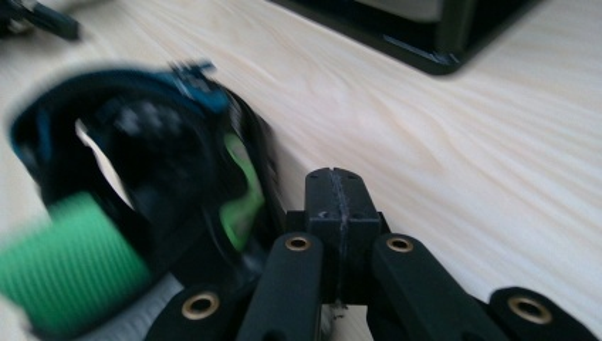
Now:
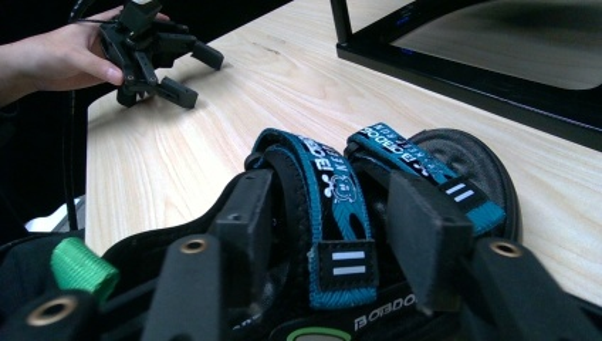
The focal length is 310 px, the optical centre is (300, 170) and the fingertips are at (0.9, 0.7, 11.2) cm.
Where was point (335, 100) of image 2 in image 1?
[226, 32]
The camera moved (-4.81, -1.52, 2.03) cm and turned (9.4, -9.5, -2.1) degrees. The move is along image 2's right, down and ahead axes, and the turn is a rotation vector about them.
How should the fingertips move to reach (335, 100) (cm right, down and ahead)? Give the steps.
Same point in image 1: (226, 32)
Lens distortion: small
Without the rotation = (226, 32) rotated by (-9.4, 9.5, 2.1) degrees = (285, 90)
Parallax in x = 285 - 335 = -50 px
Pixels from centre = 285 - 300 = -15 px
Depth = (focal length * move right - pixels from centre * move ahead) / parallax = (310 * (-4.81) - (-15) * 2.03) / (-50) = (-1491.1 - (-30.45)) / (-50) = -1460.65 / (-50) = 29.2 cm
Right of the camera = (x - centre x) * depth / focal length = (335 - 300) * 29.2 / 310 = 3.3 cm
Down from the camera = (y - centre y) * depth / focal length = (100 - 170) * 29.2 / 310 = -6.6 cm
From the fingertips = (right, down, depth) - fingertips = (3.3, -6.6, 29.2) - (0.9, 0.7, 11.2) = (2.4, -7.3, 18.0) cm
Would closing now pinch that exact spot? no
